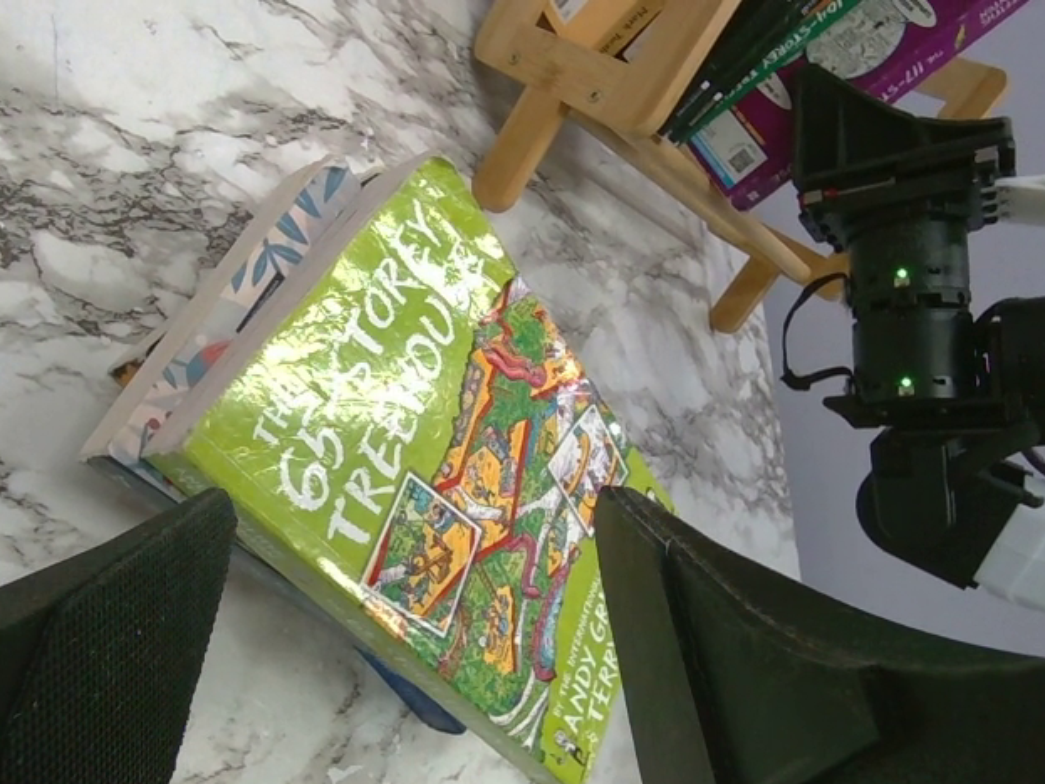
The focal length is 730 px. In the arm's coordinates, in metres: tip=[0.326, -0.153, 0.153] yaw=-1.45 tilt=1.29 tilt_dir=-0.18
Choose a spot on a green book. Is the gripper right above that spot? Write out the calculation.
Green book: at (398, 427)
Spot straight below the gripper: (254, 526)
Offset right in the image ≈ 0.044 m
Offset up in the image ≈ 0.034 m
Image right, in the arm's axes = (cos(yaw), sin(yaw)) = (cos(-1.45), sin(-1.45)) = (0.121, -0.993)
Image up, in the arm's axes = (-sin(yaw), cos(yaw)) = (0.993, 0.121)
Move = offset right × image right + offset up × image up = 0.044 × (0.121, -0.993) + 0.034 × (0.993, 0.121) = (0.039, -0.040) m
Target = tip + move = (0.326, -0.153) + (0.039, -0.040) = (0.365, -0.193) m
Distance to move = √(0.039² + (-0.040)²) = 0.056 m
Lined up (within 0.02 m)? 0.056 ≥ 0.02, so no
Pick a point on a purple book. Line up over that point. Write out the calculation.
Purple book: at (898, 37)
Spot straight below the gripper: (254, 526)
Offset right in the image ≈ 0.308 m
Offset up in the image ≈ 0.292 m
Image right, in the arm's axes = (cos(yaw), sin(yaw)) = (cos(-1.45), sin(-1.45)) = (0.121, -0.993)
Image up, in the arm's axes = (-sin(yaw), cos(yaw)) = (0.993, 0.121)
Move = offset right × image right + offset up × image up = 0.308 × (0.121, -0.993) + 0.292 × (0.993, 0.121) = (0.327, -0.271) m
Target = tip + move = (0.326, -0.153) + (0.327, -0.271) = (0.653, -0.424) m
Distance to move = √(0.327² + (-0.271)²) = 0.425 m
Lined up before the move (within 0.02 m)? 0.425 ≥ 0.02, so no
